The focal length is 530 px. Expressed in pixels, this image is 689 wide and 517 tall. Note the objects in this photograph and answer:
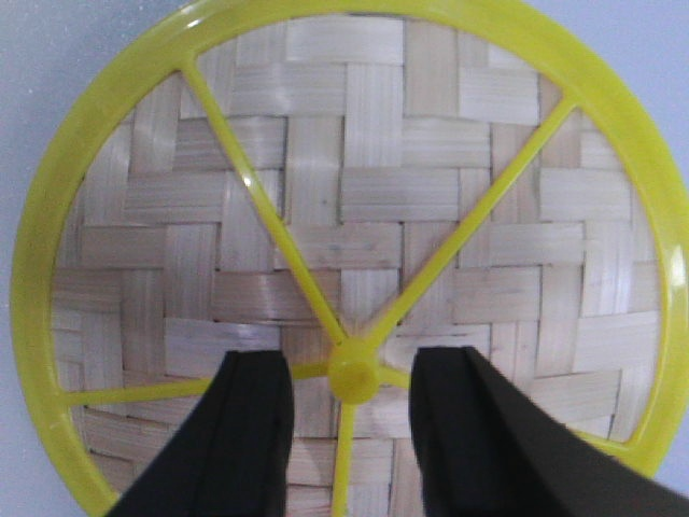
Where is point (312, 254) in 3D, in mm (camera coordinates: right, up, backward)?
(-8, -2, -147)

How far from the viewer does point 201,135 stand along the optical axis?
0.490 ft

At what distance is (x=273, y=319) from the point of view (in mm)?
150

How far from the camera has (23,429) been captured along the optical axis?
19.3cm

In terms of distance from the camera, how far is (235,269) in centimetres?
14.9

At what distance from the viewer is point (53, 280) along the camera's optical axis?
16.2cm

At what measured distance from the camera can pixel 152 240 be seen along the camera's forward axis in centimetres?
15.4

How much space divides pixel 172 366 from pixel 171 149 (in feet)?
0.208

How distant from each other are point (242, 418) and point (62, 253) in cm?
9.7

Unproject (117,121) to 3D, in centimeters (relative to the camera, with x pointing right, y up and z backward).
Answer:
(-6.5, 3.6, -15.4)

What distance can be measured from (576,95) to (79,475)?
0.190m

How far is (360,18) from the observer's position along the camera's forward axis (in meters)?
0.147

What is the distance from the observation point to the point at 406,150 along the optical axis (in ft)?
0.477

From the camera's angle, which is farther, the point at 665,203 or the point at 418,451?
the point at 665,203

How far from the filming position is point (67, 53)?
0.558 feet

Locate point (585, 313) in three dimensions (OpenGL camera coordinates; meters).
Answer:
(0.072, -0.020, -0.158)

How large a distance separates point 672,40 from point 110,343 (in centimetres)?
20.1

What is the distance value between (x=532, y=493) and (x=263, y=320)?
9.2cm

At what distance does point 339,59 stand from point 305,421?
0.104m

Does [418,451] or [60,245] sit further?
[60,245]

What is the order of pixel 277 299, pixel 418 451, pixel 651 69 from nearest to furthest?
pixel 418 451, pixel 277 299, pixel 651 69

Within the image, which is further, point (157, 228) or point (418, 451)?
point (157, 228)

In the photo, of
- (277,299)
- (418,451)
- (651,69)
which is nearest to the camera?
(418,451)
